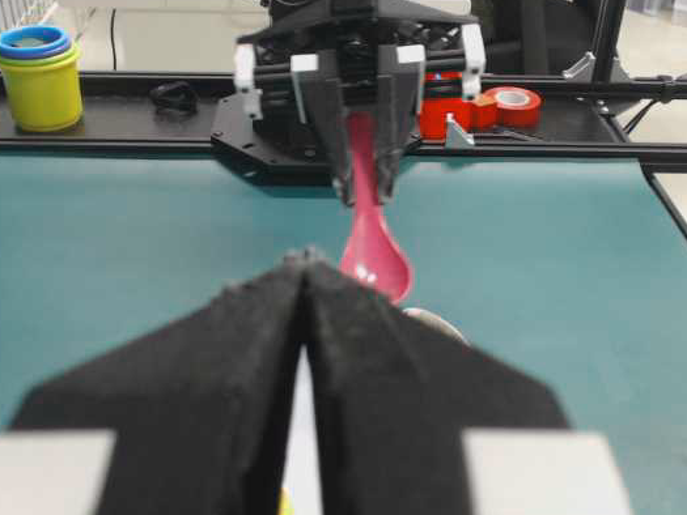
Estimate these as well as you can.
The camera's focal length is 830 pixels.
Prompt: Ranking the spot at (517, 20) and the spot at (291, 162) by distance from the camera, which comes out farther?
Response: The spot at (517, 20), by depth.

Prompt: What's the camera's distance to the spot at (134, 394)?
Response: That's 68 millimeters.

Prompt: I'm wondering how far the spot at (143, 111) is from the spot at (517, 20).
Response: Estimated: 1203 millimeters.

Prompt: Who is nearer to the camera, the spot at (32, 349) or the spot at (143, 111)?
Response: That would be the spot at (32, 349).

